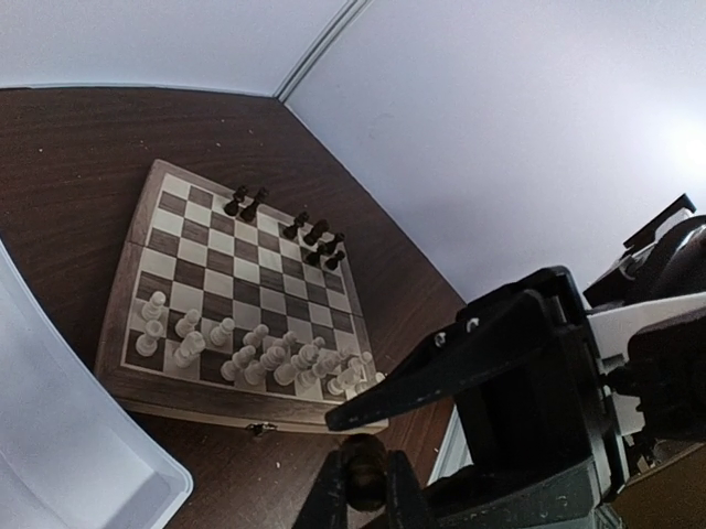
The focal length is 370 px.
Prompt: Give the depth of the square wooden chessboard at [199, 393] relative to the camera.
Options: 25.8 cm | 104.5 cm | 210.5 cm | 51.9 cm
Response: 25.8 cm

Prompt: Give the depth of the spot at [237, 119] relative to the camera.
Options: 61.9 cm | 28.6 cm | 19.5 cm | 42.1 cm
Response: 61.9 cm

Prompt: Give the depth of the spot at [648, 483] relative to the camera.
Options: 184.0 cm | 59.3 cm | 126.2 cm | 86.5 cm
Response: 184.0 cm

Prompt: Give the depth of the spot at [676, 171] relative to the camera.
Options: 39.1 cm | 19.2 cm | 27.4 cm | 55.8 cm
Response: 55.8 cm

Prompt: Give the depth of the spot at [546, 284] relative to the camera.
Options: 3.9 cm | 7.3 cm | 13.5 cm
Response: 13.5 cm

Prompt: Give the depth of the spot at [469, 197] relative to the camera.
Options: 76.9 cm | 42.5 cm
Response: 76.9 cm

